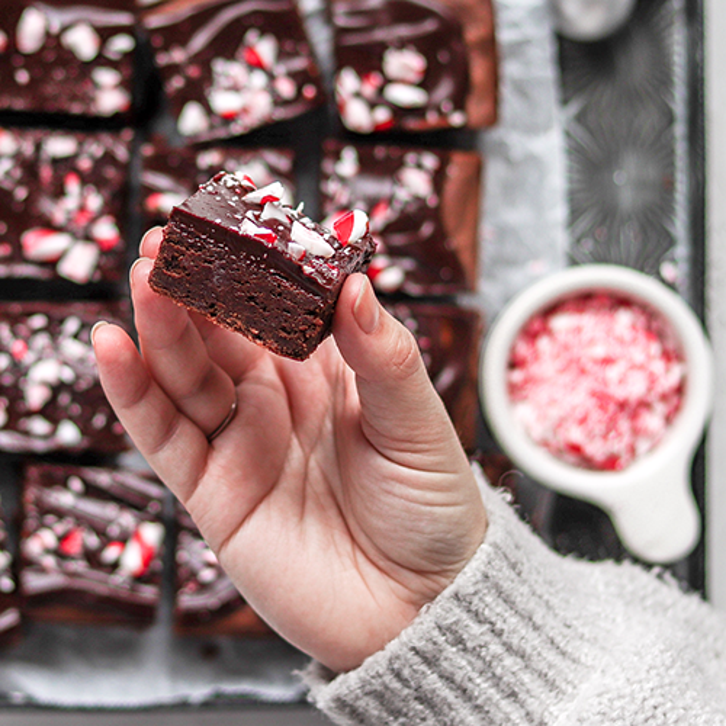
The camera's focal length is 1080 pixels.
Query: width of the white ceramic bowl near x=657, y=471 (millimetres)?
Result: 76 millimetres, roughly.
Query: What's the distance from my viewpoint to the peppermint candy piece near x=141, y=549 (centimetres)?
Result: The camera is 39.7 centimetres from the peppermint candy piece near x=141, y=549.
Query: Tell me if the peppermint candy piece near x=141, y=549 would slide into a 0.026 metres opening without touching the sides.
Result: Yes
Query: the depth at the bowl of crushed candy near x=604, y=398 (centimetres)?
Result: The bowl of crushed candy near x=604, y=398 sits about 39.0 centimetres away.
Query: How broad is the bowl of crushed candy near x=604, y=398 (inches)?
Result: Looks like 3.2 inches.
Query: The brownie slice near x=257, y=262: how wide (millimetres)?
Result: Just about 48 millimetres.
